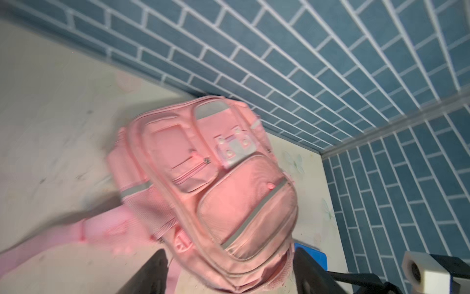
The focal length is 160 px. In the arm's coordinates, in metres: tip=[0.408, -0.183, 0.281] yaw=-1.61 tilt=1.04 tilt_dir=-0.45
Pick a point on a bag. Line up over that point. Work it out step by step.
Bag: at (223, 183)
Spot straight below the gripper: (142, 250)
Offset right in the picture ≈ 0.132 m
Offset up in the picture ≈ 0.121 m
Picture right, in the arm's axes = (cos(yaw), sin(yaw)) = (cos(-1.61), sin(-1.61)) = (-0.039, -0.999)
Picture up, in the arm's axes = (-sin(yaw), cos(yaw)) = (0.999, -0.039)
Move = offset right · picture right + offset up · picture up = 0.132 · (-0.039, -0.999) + 0.121 · (0.999, -0.039) = (0.116, -0.137) m
New position = tip + move = (0.408, -0.183) + (0.116, -0.137) = (0.524, -0.320) m
Distance to move = √(0.116² + (-0.137)²) = 0.180 m
Lined up before the move (within 0.02 m)? 0.180 ≥ 0.02, so no
